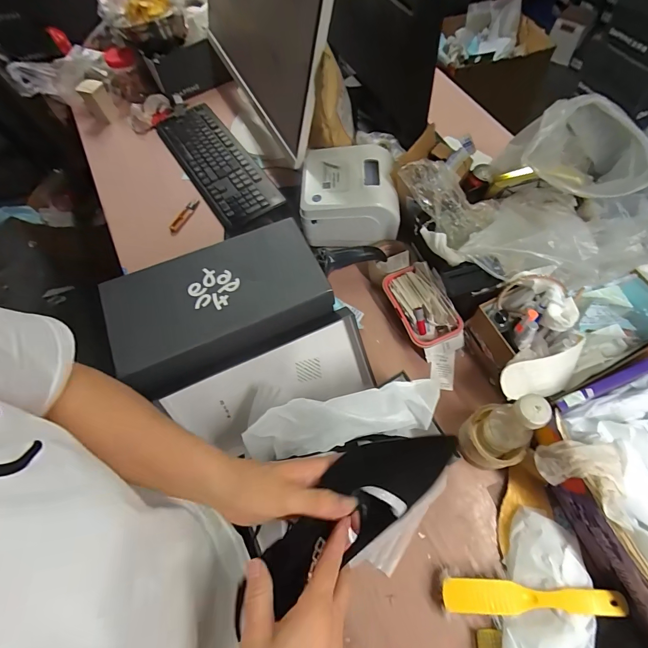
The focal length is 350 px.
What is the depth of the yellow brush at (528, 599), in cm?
47.0
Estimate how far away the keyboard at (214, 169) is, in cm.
85.0
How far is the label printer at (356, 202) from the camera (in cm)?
73.0
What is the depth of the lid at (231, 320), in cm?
52.5
